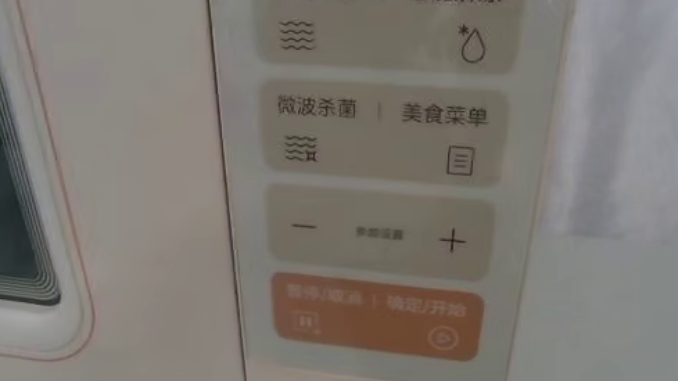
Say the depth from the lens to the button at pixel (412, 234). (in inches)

The camera sees the button at pixel (412, 234) at a depth of 5.5 inches.

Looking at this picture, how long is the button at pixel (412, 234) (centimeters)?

Tip to tip, the button at pixel (412, 234) measures about 5.7 centimeters.

